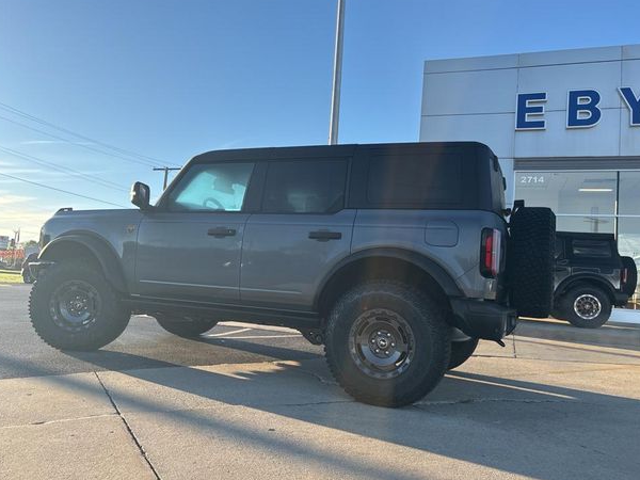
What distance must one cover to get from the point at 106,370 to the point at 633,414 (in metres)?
4.78

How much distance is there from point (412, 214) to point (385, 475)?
7.01 feet

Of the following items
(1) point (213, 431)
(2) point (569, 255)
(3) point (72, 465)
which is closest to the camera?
(3) point (72, 465)

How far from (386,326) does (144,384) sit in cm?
219

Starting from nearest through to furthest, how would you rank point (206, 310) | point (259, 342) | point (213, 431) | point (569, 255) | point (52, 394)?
point (213, 431), point (52, 394), point (206, 310), point (259, 342), point (569, 255)

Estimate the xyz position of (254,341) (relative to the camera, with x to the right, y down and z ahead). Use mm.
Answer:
(-930, 1444, 7620)

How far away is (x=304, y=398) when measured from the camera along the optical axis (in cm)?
457

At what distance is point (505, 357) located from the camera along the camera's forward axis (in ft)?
24.4

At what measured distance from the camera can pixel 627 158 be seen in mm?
12987

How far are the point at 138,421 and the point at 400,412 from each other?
1981mm

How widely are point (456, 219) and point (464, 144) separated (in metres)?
0.71

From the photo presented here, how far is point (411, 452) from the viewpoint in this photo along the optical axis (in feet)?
11.1

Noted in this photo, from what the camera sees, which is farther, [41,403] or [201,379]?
[201,379]

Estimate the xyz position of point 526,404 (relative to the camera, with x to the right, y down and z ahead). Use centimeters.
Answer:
(184, 147, 475)

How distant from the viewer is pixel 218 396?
14.7 ft

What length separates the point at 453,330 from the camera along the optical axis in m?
4.60

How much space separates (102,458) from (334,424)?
157 cm

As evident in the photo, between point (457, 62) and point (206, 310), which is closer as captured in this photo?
point (206, 310)

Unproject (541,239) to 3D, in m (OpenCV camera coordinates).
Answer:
(1.92, 0.00, 4.63)

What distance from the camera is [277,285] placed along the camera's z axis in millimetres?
4837

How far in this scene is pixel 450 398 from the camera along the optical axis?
483cm

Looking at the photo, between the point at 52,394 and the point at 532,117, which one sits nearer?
the point at 52,394

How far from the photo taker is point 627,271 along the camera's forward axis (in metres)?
11.3
